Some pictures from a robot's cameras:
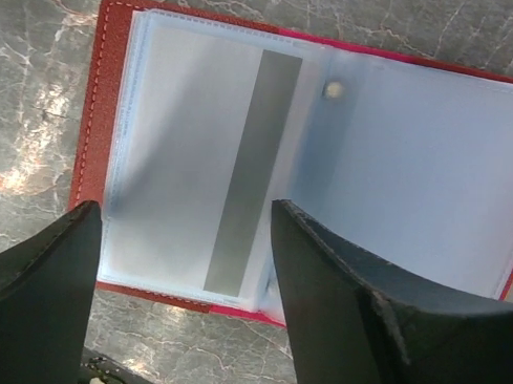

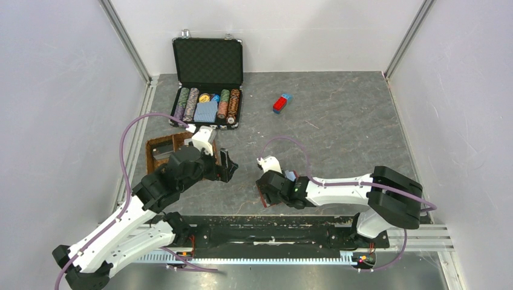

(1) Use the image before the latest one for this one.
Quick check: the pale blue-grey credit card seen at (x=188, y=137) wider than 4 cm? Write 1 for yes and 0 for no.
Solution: 1
